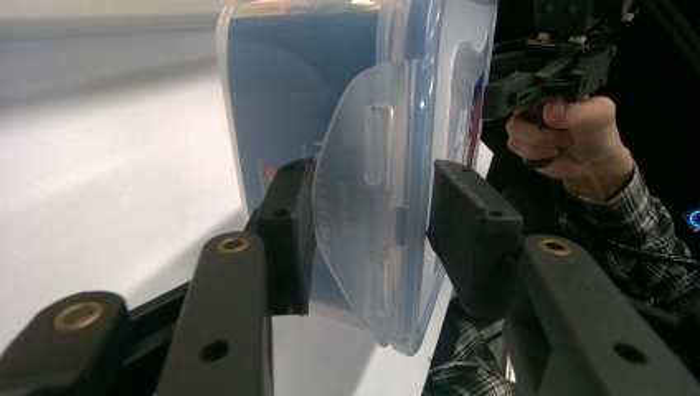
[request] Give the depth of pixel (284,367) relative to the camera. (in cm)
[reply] The camera is separated from pixel (284,367) by 18.3 centimeters.
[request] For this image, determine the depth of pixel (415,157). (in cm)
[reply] Pixel (415,157) lies at roughly 10.5 centimeters from the camera.
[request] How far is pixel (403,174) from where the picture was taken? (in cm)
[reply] The camera is separated from pixel (403,174) by 10.7 centimeters.
